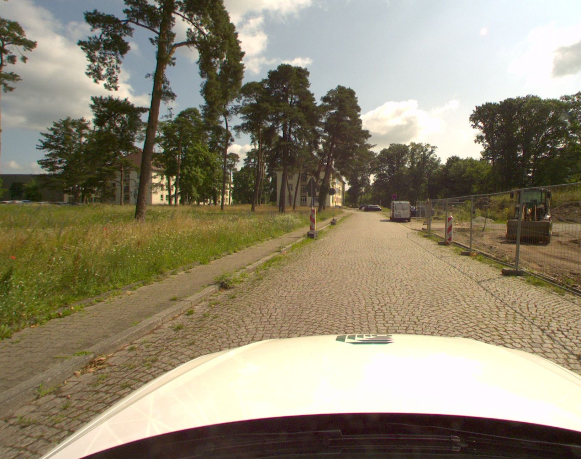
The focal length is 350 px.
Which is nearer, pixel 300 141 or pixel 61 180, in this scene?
pixel 300 141

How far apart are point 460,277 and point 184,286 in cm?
546

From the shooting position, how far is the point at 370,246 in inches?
494

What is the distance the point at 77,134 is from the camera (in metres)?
88.0

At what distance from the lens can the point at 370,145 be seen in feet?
187

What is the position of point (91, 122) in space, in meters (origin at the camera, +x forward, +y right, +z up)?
(20.11, -10.07, 5.58)

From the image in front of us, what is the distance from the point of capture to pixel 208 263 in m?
9.55

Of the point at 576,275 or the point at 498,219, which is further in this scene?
the point at 498,219

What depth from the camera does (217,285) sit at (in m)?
7.15

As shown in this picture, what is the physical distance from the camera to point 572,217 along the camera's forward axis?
1010 inches

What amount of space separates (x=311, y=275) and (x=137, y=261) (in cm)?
351

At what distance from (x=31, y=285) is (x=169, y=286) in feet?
6.14

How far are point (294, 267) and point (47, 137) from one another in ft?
319

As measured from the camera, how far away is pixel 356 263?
902 cm

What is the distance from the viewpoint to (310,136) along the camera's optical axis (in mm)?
40942

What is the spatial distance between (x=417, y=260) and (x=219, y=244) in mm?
6176

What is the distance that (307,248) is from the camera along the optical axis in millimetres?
12671

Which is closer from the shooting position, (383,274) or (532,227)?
(383,274)

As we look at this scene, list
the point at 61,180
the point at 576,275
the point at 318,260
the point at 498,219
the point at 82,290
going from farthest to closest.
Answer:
the point at 61,180 → the point at 498,219 → the point at 318,260 → the point at 576,275 → the point at 82,290

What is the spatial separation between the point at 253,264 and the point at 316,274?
216 centimetres

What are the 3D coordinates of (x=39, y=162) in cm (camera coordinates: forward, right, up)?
(9142, -5573, 1557)

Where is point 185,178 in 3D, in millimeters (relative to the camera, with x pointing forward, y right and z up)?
(74536, -20062, 10386)

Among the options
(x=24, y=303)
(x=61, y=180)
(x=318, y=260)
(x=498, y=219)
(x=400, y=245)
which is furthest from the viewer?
(x=61, y=180)
